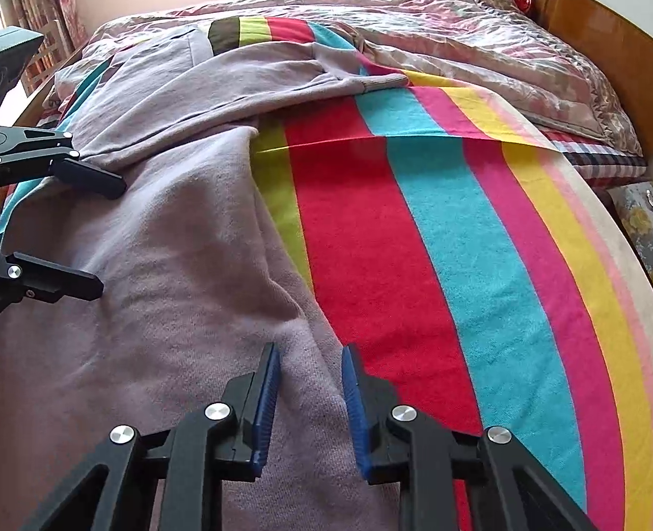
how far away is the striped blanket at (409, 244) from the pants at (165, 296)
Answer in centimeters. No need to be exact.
14 cm
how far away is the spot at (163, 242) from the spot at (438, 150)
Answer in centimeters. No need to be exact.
21 cm
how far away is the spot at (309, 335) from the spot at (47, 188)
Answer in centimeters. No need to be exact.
20 cm
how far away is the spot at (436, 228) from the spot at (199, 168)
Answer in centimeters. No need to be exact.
15 cm
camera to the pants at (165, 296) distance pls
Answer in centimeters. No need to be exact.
14 cm
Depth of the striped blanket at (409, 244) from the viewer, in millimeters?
190 mm
